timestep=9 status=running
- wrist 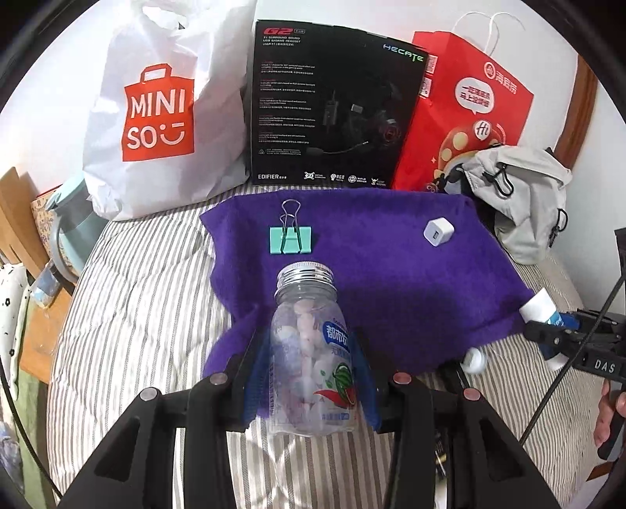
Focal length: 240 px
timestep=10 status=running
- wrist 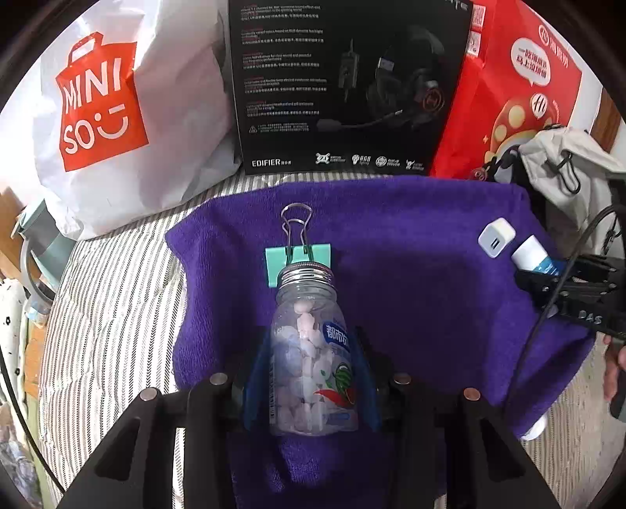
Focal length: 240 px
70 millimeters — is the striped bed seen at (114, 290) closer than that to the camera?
no

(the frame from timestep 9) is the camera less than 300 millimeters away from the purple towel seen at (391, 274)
yes

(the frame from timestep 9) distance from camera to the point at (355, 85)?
220 millimeters

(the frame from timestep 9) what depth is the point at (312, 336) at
93 millimeters

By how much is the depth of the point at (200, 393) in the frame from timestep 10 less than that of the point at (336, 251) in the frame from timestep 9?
189 millimeters

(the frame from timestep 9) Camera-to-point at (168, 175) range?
219 millimeters

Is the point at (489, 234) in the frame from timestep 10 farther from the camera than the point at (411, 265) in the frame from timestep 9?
no

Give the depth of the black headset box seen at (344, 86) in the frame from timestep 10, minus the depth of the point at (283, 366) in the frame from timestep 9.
69 millimeters

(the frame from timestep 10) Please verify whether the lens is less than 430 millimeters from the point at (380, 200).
yes

